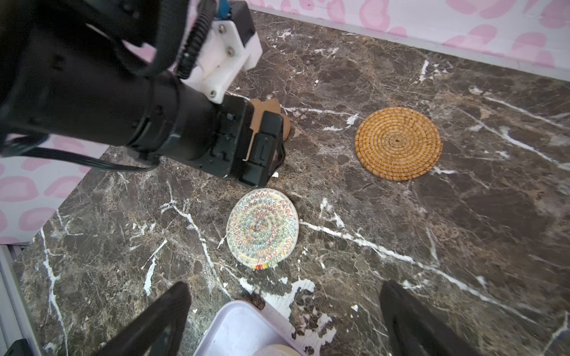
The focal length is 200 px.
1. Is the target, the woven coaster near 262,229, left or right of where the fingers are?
left
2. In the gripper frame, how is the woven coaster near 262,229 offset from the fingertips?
left by 0.027 m, then down by 0.100 m, then forward by 0.160 m
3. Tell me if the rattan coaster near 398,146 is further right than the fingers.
yes
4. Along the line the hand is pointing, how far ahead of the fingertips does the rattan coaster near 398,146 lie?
0.199 m
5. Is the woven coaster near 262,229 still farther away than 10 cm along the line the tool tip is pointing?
yes
